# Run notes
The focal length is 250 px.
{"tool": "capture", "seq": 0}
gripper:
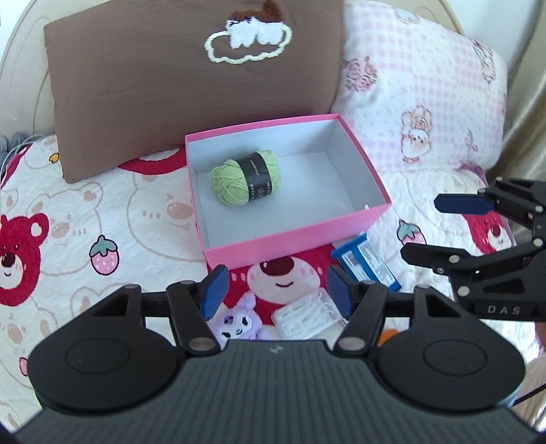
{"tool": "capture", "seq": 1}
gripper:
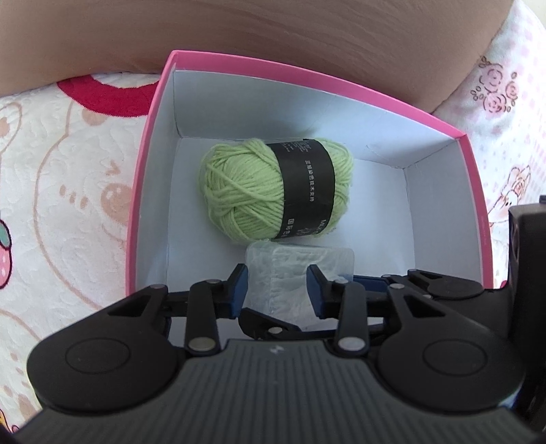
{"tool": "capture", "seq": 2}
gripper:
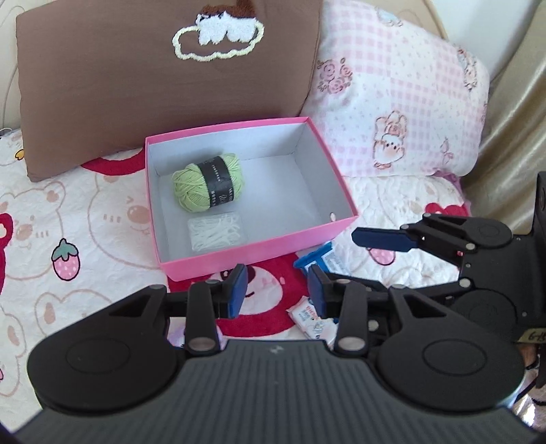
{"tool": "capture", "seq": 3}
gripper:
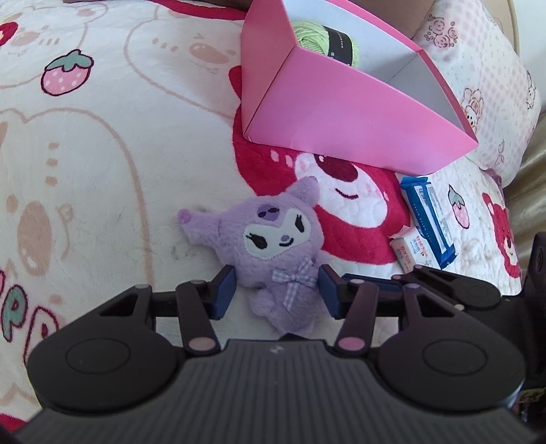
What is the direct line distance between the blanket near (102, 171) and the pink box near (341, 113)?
19.0 cm
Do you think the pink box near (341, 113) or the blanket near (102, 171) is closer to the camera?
the blanket
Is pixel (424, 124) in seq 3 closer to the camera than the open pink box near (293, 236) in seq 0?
yes
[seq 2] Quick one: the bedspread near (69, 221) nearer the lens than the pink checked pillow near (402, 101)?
yes
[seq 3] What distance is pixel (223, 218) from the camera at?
16.1 cm
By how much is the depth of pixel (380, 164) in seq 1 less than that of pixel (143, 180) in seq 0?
16.7 cm
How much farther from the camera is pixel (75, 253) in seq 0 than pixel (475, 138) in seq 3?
11.0 cm
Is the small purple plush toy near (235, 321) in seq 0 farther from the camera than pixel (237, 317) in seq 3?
yes
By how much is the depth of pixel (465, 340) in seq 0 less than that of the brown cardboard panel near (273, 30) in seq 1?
13.1 cm
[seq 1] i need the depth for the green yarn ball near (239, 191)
15.7 cm
